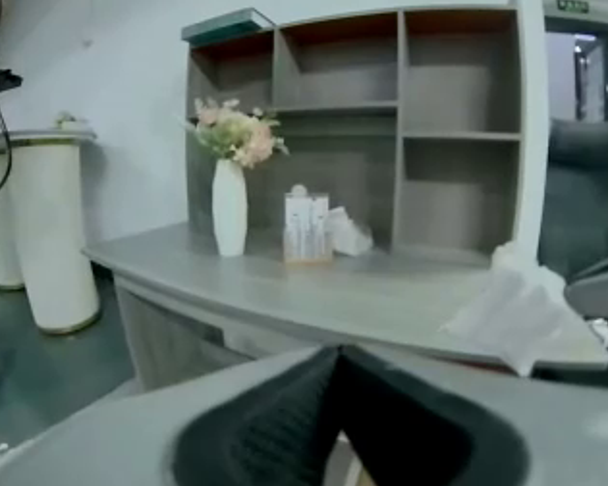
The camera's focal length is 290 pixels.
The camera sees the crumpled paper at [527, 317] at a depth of 196 mm.
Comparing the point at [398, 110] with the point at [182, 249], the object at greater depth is the point at [182, 249].
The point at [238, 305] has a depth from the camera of 426 mm.
